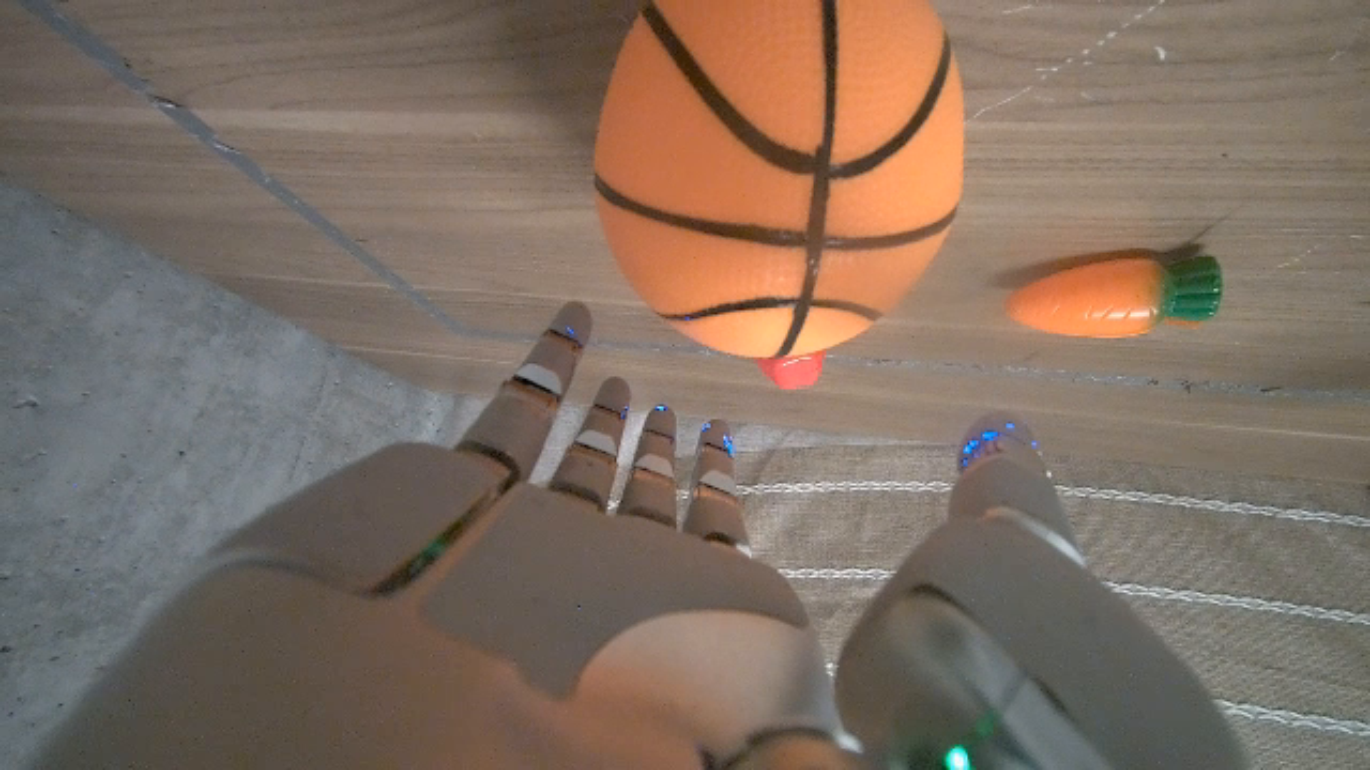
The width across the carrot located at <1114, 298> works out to 3.9 cm.
